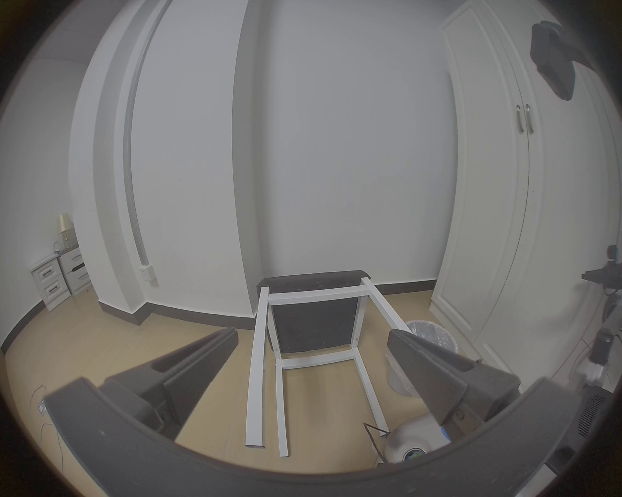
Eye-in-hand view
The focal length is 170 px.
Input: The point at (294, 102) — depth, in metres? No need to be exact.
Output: Depth: 0.68 metres.
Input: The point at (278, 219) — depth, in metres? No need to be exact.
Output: Depth: 0.90 metres.
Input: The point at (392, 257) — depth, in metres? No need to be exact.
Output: Depth: 1.00 metres.
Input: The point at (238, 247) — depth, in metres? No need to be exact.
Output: Depth: 0.67 metres.
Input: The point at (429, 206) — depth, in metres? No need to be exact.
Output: Depth: 0.88 metres.
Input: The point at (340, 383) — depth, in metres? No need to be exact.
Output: Depth: 0.56 metres.
